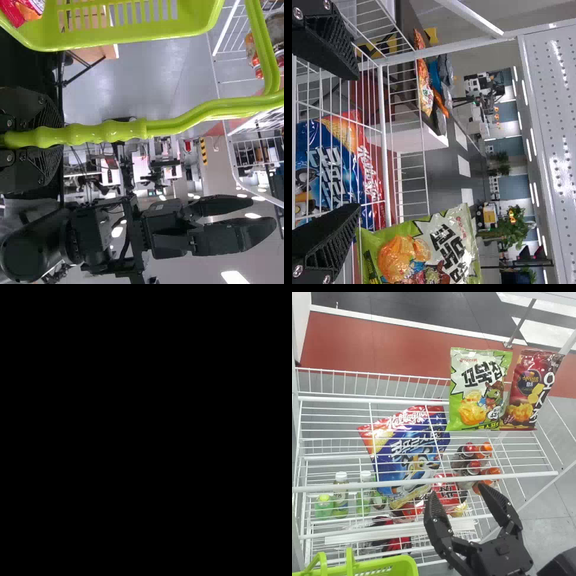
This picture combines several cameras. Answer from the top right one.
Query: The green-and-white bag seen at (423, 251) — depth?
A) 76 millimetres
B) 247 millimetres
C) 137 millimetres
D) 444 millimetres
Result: D)
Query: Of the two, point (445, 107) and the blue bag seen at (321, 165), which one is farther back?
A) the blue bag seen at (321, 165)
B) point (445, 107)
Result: B)
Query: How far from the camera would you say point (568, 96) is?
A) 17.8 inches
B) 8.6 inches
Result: A)
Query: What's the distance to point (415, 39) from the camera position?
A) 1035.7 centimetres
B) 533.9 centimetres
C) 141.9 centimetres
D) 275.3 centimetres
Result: C)
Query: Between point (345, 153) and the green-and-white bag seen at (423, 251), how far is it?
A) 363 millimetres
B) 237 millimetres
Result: B)
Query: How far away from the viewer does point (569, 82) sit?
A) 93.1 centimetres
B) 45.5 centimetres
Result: B)
